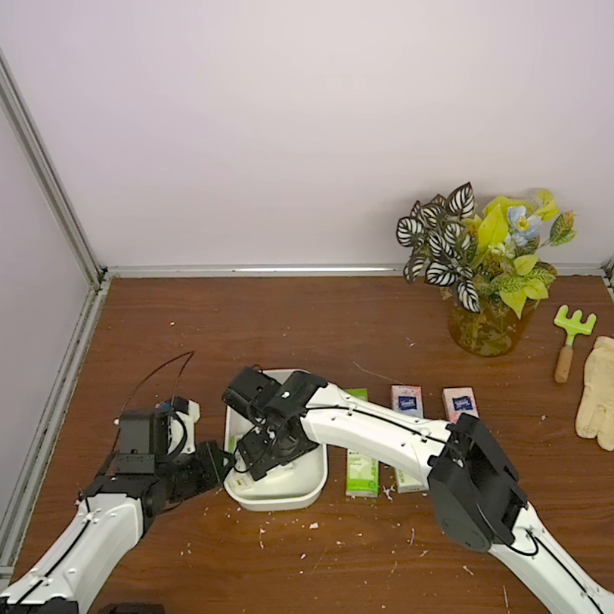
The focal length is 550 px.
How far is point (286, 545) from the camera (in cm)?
85.9
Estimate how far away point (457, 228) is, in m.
0.941
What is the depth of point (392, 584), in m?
0.819
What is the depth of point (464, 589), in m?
0.813
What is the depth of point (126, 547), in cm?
58.9
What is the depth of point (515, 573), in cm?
63.9
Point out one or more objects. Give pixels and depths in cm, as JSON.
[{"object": "potted artificial plant", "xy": [491, 268], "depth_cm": 93.0}]
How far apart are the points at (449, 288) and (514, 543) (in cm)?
44.3
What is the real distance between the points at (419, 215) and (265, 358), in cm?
40.8
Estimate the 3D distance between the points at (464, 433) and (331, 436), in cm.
16.2
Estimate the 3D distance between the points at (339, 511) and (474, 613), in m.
0.245
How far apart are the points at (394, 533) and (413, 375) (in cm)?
30.7
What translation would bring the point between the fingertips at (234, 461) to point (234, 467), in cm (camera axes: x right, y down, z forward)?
0.2, 0.4, -2.3
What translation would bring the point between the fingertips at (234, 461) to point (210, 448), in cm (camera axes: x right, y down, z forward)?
-1.9, -4.3, -9.5
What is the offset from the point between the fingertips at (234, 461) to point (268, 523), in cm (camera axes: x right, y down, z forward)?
5.4, 9.8, -0.6
